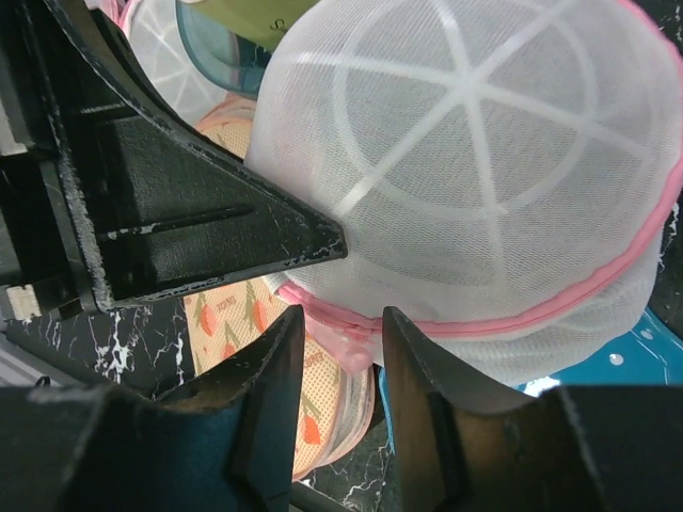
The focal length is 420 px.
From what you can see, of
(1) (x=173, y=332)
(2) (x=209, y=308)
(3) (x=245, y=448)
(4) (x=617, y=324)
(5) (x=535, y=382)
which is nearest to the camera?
(3) (x=245, y=448)

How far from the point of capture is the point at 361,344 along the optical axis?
159mm

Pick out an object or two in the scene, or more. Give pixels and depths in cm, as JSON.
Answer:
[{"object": "white ribs", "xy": [470, 97], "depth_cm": 13.9}]

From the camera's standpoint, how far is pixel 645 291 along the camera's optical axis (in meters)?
0.163

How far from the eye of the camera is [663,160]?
0.469 ft

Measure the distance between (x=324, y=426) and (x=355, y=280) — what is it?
0.650 ft

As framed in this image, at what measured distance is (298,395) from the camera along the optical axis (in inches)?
4.84

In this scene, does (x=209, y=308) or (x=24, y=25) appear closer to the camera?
(x=24, y=25)

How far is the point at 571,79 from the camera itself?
139mm

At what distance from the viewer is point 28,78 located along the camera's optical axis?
111 mm

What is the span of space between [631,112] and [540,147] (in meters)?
0.034

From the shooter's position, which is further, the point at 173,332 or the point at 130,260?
the point at 173,332

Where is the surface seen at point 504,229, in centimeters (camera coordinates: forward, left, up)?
(14.8, -5.6, 1.1)

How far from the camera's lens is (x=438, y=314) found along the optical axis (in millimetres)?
159

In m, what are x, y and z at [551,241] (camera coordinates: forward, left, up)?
(0.149, -0.074, 0.007)

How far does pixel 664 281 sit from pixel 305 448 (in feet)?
0.895

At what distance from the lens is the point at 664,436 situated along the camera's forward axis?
31mm
